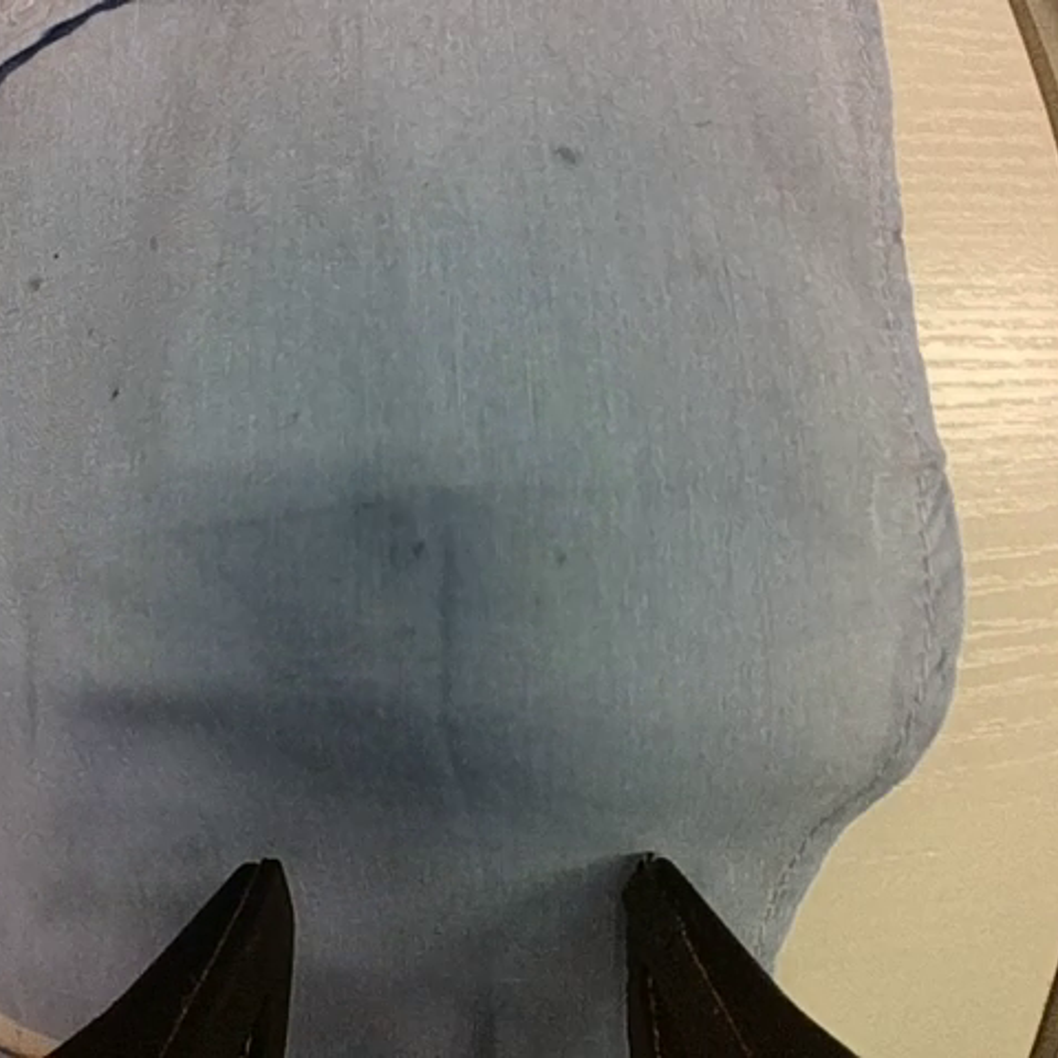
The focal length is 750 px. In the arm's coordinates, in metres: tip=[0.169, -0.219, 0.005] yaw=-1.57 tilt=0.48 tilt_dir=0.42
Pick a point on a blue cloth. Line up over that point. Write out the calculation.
Blue cloth: at (435, 395)
Where the gripper would land: (459, 893)
Error right in the picture ≈ -0.003 m
Error up in the picture ≈ 0.068 m
Picture right, in the arm's axes = (cos(yaw), sin(yaw)) = (cos(-1.57), sin(-1.57)) = (0.001, -1.000)
Picture up, in the arm's axes = (-sin(yaw), cos(yaw)) = (1.000, 0.001)
Move = error right * picture right + error up * picture up = -0.003 * (0.001, -1.000) + 0.068 * (1.000, 0.001) = (0.068, 0.003) m
New position = tip + move = (0.169, -0.219) + (0.068, 0.003) = (0.237, -0.216) m
Distance to move = sqrt(0.068^2 + 0.003^2) = 0.068 m
Lined up already (within 0.02 m)? 0.068 >= 0.02, so no
